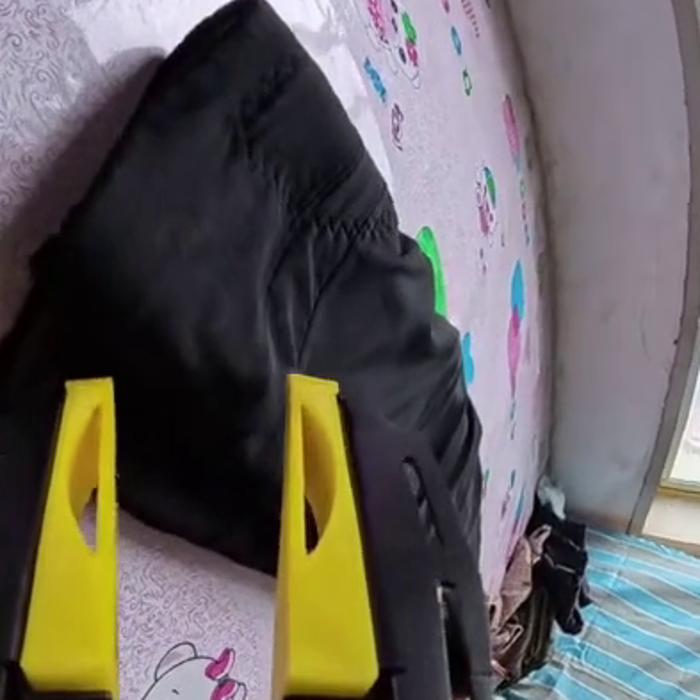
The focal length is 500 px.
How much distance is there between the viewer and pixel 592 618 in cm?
193.5

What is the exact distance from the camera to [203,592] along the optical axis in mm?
251

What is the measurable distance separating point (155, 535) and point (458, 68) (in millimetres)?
814

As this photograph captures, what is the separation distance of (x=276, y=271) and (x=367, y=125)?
0.28 meters

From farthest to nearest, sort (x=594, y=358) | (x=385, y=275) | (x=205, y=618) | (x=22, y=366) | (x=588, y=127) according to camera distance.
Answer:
(x=594, y=358) → (x=588, y=127) → (x=385, y=275) → (x=205, y=618) → (x=22, y=366)

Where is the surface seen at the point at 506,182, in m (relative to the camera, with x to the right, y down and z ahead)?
(0.352, -0.355, 1.065)

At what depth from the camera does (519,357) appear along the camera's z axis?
4.116 feet

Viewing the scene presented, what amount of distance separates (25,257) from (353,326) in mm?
194

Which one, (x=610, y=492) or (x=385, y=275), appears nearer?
(x=385, y=275)

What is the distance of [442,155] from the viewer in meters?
0.66

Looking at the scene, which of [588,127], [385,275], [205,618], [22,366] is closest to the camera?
[22,366]

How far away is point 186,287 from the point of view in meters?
0.18

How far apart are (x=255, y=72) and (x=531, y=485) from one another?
1.98 m

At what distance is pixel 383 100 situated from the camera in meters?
0.49

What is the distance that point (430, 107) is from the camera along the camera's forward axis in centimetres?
62.3

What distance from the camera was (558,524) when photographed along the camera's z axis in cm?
191.8

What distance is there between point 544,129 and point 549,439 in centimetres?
132.9

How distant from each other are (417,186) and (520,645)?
1.64m

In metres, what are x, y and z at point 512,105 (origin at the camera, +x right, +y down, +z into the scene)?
(0.431, -0.590, 1.174)

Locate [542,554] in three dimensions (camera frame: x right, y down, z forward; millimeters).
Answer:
(760, 728, 1771)

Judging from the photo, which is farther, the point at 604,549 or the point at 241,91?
the point at 604,549

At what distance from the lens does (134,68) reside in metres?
0.22

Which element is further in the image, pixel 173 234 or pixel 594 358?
pixel 594 358
